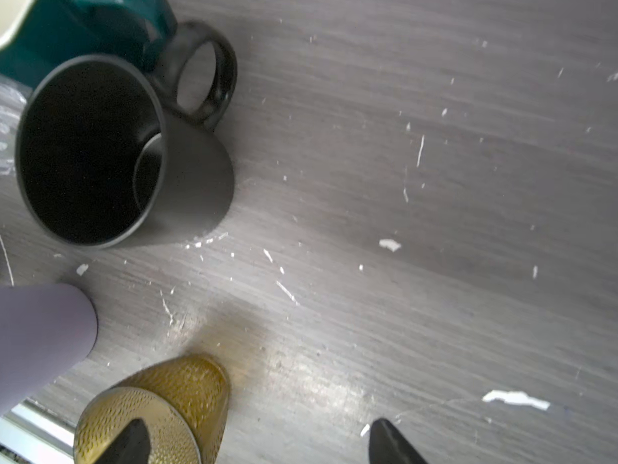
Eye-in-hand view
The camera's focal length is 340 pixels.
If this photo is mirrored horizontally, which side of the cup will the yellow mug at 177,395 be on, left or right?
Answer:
left
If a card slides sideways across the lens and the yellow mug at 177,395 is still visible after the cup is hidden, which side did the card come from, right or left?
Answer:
left
